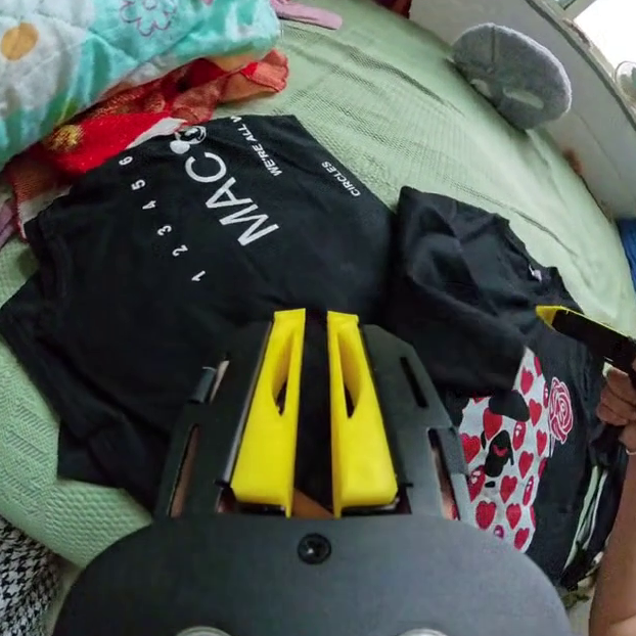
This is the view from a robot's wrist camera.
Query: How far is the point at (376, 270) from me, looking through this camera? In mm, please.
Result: ~273 mm.
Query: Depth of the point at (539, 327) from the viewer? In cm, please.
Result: ~36.8 cm.
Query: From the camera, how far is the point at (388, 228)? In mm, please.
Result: ~299 mm.
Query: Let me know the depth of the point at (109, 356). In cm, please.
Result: ~18.4 cm.
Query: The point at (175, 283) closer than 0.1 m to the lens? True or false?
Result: False.
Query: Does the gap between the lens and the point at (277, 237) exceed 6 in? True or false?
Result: True.
